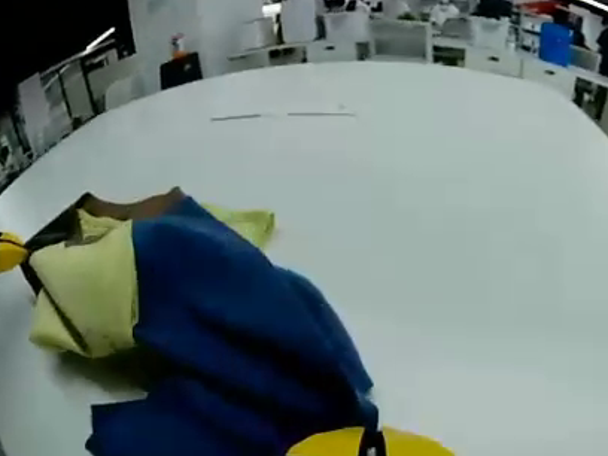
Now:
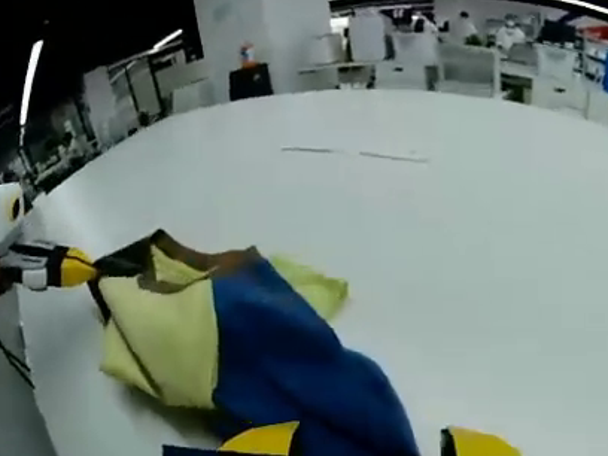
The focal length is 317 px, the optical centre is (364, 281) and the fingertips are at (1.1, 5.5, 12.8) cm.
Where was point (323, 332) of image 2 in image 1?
[249, 253]
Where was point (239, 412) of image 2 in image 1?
[161, 344]
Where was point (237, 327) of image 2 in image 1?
[156, 258]
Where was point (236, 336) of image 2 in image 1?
[155, 266]
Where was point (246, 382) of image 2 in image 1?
[168, 313]
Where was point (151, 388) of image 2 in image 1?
[77, 345]
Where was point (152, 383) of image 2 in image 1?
[78, 338]
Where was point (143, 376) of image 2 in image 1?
[70, 334]
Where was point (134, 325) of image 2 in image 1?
[59, 278]
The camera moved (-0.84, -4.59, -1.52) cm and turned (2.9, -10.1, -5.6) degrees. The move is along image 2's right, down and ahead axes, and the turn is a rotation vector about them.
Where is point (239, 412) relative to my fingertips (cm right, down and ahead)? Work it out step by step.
Match in image 1: (161, 344)
Lens distortion: too large to triangulate
Depth ~ 15.4 cm
Right of the camera ~ -6.9 cm
Down from the camera ~ 7.2 cm
From the fingertips = (right, down, depth) - fingertips = (-6.9, 7.2, 15.4) - (1.1, 5.5, 12.8) = (-8.0, 1.7, 2.6) cm
Between the fingers? no
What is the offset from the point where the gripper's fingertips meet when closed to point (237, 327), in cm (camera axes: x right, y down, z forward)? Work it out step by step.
Match in image 1: (156, 258)
Lens distortion: too large to triangulate
Depth ~ 16.8 cm
Right of the camera ~ -7.2 cm
Down from the camera ~ 2.6 cm
From the fingertips = (right, down, depth) - fingertips = (-7.2, 2.6, 16.8) - (1.1, 5.5, 12.8) = (-8.3, -2.9, 4.0) cm
Between the fingers? no
